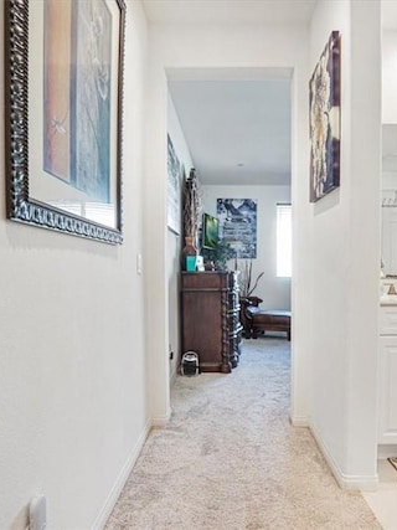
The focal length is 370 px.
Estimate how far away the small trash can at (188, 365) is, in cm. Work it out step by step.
Edge pixels: (189, 350), (189, 376)
True size ≈ 24.9 cm
Size in the image = 376 - 350 = 26 px
Depth = focal length * true size / size in the image = 370 * 24.9 / 26 = 354.3 cm
